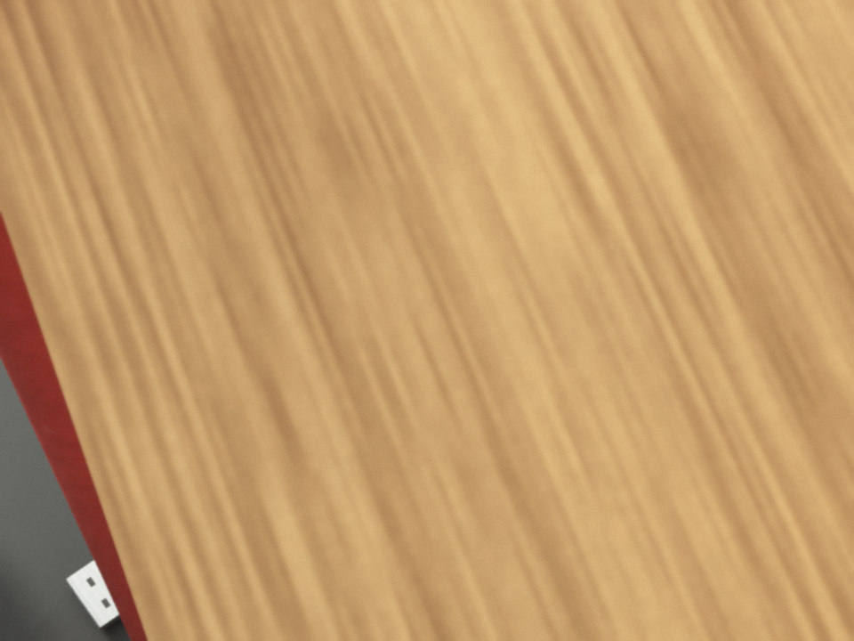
Input: For this photo, is the surface at <109, 631> or the surface at <459, 348> closer to the camera?
(A) the surface at <109, 631> (B) the surface at <459, 348>
Output: B
Input: what depth is the surface at <581, 73> at
(A) 21.2 inches (B) 9.7 inches
Output: B
Input: How far from the camera would you say the surface at <126, 507> is?
(A) 8.9 inches (B) 0.9 inches (C) 1.9 inches (D) 4.1 inches
Output: A
Input: From where this photo was taken, how far away is the surface at <98, 585>?
(A) 14.6 inches (B) 21.1 inches (C) 30.4 inches (D) 10.1 inches
Output: B
Input: Work out how far the surface at <472, 442> is from the camera's viewpoint.
(A) 9.0 inches (B) 17.8 inches
Output: A
Input: How far is the surface at <710, 180> from me, looking through this camera?
(A) 20.3 inches (B) 4.4 inches (C) 9.5 inches (D) 2.1 inches
Output: C
